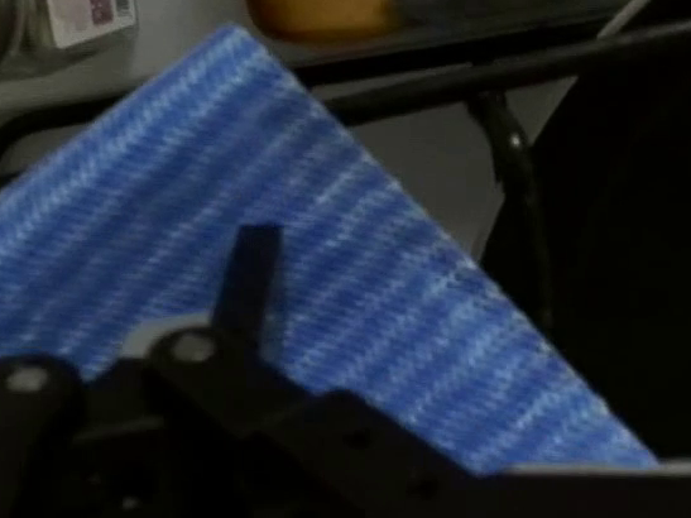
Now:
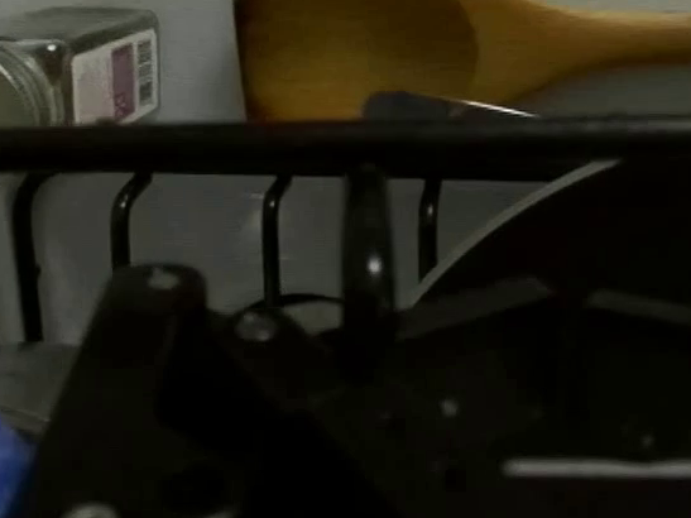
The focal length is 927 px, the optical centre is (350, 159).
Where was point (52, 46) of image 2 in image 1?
out of view
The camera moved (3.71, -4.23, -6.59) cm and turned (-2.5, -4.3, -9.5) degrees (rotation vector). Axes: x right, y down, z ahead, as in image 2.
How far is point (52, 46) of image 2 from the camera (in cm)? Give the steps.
In image 1: out of view, so can't triangulate
Depth by eye ≈ 27.2 cm
